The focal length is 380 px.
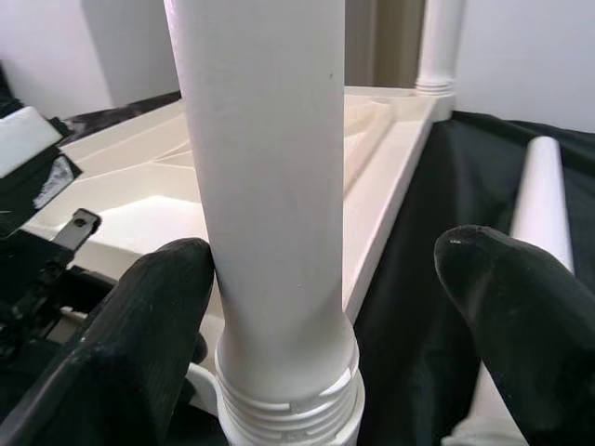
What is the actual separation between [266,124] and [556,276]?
2.37 inches

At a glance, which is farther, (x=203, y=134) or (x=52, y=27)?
(x=52, y=27)

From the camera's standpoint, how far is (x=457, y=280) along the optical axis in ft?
0.29

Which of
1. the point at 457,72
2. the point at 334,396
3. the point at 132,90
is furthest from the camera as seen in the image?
the point at 132,90

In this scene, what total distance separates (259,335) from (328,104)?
5.6cm

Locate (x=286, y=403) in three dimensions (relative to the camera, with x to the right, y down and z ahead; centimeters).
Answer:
(-0.2, 4.6, 9.2)

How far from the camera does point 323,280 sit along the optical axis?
0.09 m

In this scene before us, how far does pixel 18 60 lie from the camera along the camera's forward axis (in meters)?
0.84

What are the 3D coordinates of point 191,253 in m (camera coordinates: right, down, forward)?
(-0.024, 0.008, 0.084)

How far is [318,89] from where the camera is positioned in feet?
0.24

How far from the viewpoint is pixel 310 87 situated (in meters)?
0.07

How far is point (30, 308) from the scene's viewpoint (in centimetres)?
13.9

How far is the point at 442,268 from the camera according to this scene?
9.3 centimetres

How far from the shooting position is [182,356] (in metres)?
0.07

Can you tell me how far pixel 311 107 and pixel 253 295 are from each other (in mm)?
44

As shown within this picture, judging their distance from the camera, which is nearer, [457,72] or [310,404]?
[310,404]

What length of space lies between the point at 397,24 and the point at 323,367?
2.596ft

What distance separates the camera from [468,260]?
0.09 m

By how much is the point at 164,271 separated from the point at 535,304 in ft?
0.23

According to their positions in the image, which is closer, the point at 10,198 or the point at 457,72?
the point at 10,198

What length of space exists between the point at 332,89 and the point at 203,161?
1.21 inches

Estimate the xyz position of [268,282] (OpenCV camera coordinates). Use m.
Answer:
(-0.006, 0.015, 0.086)

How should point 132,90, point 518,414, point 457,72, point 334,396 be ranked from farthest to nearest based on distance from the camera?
1. point 132,90
2. point 457,72
3. point 334,396
4. point 518,414
